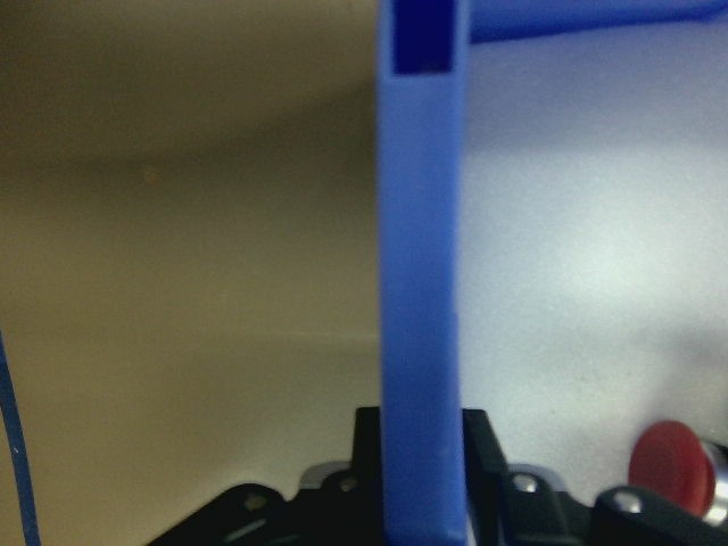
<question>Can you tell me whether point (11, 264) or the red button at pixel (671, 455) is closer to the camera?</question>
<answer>The red button at pixel (671, 455) is closer.</answer>
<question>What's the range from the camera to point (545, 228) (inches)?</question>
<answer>7.7 inches, roughly.</answer>
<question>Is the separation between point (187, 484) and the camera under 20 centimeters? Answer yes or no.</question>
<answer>No.</answer>
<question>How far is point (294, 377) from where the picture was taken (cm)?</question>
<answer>Around 24.0 centimeters.</answer>
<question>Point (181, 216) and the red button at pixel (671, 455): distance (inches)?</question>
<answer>Looks like 8.5 inches.</answer>
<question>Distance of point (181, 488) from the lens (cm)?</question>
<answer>Point (181, 488) sits about 26.5 centimeters away.</answer>
